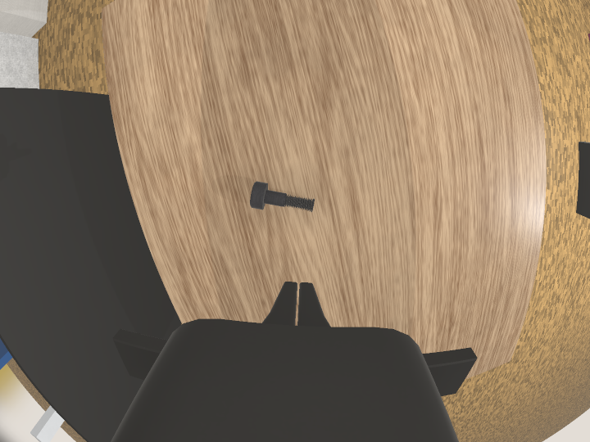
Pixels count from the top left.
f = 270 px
<question>farther from camera: the bolt located at column 276, row 198 or pixel column 496, row 340?</question>
<answer>pixel column 496, row 340</answer>
<question>How far is pixel column 496, row 340 away from the bolt located at column 276, row 198, in mm?</question>
<answer>476</answer>
<question>Which is nearer in depth, pixel column 486, row 211 or pixel column 551, row 297?</question>
<answer>pixel column 486, row 211</answer>
<question>How far apart, point to point, are pixel column 235, row 190 and pixel column 486, row 211, in mm?</question>
<answer>332</answer>
